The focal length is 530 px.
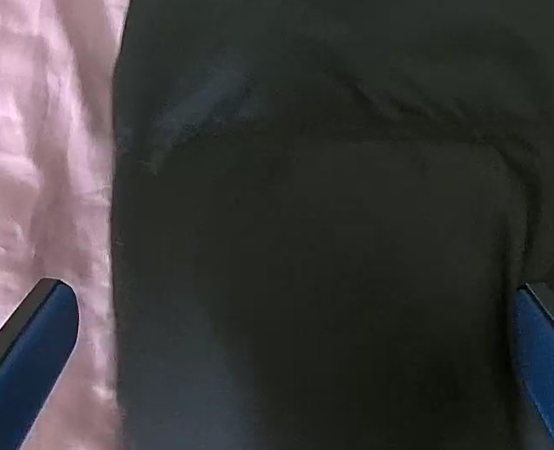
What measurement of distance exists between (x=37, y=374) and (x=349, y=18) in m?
0.124

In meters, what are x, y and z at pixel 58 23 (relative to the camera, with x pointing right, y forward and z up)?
(-0.113, 0.237, 0.099)

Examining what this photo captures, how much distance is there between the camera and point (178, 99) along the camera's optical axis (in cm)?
14.6

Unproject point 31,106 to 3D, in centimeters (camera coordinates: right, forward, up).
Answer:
(-11.6, 22.2, 5.2)

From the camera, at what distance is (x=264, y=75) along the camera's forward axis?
14.1 centimetres

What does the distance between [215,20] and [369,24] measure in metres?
0.046

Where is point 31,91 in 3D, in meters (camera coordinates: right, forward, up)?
(-0.117, 0.225, 0.060)

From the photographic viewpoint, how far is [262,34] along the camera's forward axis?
14.4cm

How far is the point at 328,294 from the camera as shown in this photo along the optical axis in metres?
0.122

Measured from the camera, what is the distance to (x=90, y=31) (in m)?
0.242

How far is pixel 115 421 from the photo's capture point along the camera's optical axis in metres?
0.184

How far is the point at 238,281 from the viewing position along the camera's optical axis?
12.5cm

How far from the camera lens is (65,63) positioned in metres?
0.232

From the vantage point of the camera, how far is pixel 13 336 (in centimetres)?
8.9

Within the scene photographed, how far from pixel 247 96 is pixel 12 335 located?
88 mm

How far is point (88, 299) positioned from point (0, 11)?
0.522 feet

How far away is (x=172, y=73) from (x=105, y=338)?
0.109 m
